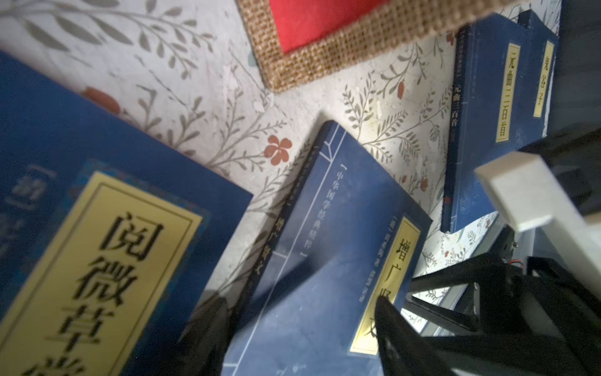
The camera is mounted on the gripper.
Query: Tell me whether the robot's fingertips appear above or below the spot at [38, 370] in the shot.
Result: above
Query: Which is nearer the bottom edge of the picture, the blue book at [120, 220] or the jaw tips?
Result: the jaw tips
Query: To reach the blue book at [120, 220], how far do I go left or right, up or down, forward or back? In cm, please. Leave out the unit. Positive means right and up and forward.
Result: [-5.2, 5.3, -1.2]
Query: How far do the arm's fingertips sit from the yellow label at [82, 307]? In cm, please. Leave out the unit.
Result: 7.4
